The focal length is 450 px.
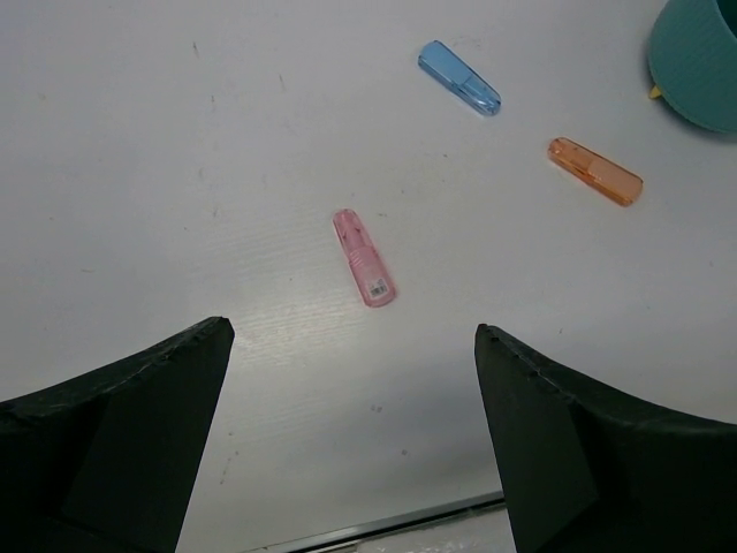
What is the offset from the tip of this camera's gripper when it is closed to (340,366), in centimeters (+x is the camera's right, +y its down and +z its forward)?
(-1.7, 5.3, 21.6)

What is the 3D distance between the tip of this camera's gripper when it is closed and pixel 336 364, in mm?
222

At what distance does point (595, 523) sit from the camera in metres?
0.073

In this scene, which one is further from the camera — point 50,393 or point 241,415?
point 241,415

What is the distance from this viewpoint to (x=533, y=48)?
1.353ft

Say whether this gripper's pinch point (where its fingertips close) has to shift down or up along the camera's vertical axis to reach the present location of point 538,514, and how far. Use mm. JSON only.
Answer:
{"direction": "down", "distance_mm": 32}

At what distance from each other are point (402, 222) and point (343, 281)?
0.232ft

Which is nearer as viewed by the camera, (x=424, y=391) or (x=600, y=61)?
(x=424, y=391)

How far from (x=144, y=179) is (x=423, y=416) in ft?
1.011

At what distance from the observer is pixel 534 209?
388mm

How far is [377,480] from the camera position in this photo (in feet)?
1.153

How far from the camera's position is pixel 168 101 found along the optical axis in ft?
1.308

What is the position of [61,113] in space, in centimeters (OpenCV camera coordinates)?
(-27.2, -14.8, 39.5)

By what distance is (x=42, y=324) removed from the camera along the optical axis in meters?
0.366

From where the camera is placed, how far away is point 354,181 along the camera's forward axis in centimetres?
39.0

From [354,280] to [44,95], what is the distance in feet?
1.059

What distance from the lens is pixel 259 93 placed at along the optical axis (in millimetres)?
401

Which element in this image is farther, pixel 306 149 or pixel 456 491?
pixel 306 149

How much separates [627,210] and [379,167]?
21.8 cm

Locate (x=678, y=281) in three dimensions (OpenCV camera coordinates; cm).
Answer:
(26.3, 0.1, 38.0)

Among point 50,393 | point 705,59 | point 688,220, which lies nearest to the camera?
point 50,393

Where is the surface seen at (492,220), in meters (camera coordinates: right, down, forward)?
(0.106, -0.051, 0.386)

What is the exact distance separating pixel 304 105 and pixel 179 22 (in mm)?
144

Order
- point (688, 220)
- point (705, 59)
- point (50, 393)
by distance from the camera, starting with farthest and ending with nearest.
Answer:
1. point (688, 220)
2. point (705, 59)
3. point (50, 393)

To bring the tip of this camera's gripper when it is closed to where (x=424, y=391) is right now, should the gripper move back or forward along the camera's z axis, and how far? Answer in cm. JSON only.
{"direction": "forward", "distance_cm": 21.3}

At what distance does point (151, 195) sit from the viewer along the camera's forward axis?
15.15 inches

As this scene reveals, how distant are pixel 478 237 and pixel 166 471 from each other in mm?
322
